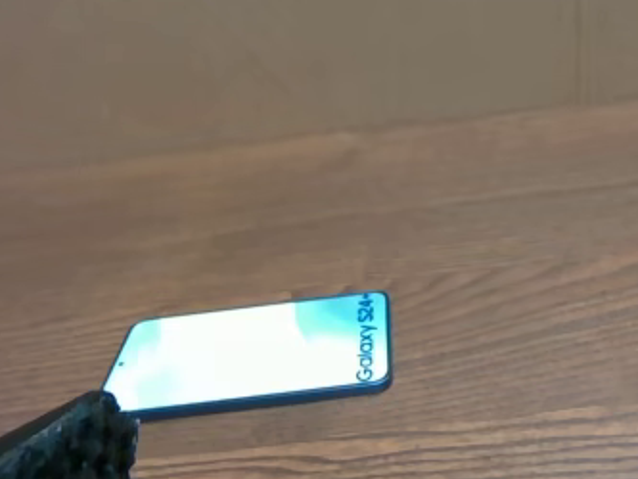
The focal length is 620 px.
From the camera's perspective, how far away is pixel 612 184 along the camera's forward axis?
443 millimetres

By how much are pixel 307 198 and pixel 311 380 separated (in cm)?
21.7

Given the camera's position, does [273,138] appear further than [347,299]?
Yes

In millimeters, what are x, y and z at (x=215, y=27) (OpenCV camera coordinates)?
(-93, -195, 587)

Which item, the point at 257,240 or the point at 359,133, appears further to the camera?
the point at 359,133

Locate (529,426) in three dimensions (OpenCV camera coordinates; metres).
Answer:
(0.099, 0.088, 0.286)

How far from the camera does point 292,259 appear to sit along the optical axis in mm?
448

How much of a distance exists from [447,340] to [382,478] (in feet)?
0.30

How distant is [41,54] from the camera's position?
62.4 cm

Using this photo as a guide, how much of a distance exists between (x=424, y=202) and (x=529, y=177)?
0.09m

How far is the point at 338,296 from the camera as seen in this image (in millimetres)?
388

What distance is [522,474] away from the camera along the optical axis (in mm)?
266

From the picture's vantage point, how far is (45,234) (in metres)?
0.56

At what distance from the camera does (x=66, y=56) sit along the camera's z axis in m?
0.62

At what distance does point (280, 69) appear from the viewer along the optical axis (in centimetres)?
60.0

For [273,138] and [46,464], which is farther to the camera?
[273,138]

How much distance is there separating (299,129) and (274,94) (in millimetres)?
42

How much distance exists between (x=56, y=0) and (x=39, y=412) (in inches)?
15.24

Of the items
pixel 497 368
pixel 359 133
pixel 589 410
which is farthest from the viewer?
pixel 359 133

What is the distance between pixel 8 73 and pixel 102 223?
0.20 m

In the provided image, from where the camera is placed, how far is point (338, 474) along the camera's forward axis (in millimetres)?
291

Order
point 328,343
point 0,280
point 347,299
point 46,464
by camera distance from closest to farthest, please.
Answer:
1. point 46,464
2. point 328,343
3. point 347,299
4. point 0,280

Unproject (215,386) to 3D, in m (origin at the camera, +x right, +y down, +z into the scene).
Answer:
(-0.052, 0.077, 0.347)
